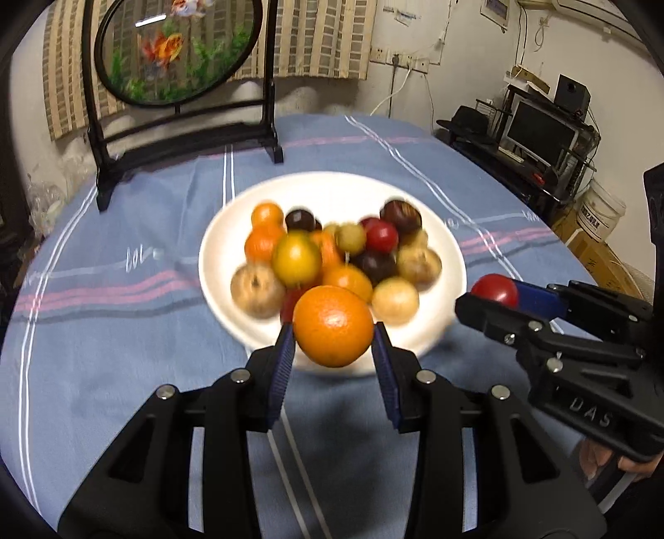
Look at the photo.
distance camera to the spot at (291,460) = 131mm.
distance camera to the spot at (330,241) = 222mm.
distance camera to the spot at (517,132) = 1049mm.
